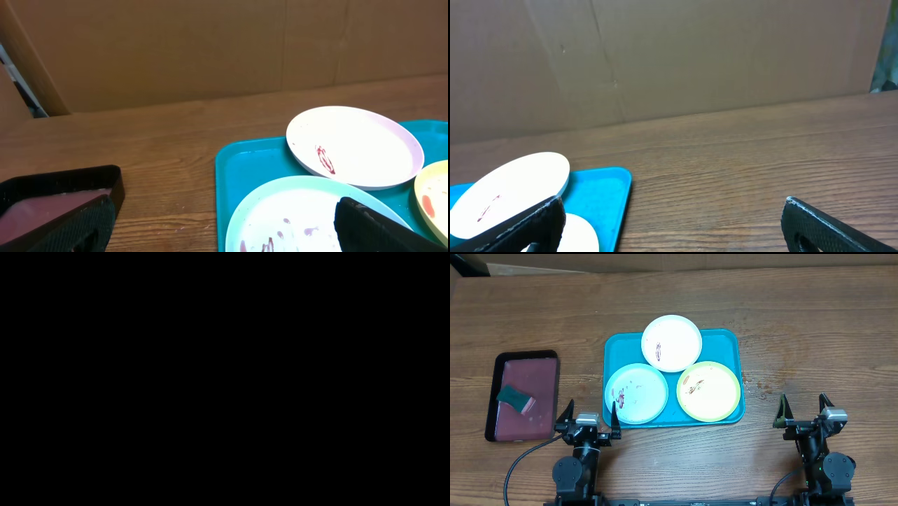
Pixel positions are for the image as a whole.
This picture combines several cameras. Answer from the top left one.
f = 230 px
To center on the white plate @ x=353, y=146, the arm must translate right.
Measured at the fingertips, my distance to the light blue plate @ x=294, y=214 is 21 cm.
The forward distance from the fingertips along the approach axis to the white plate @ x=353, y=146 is 25 cm.
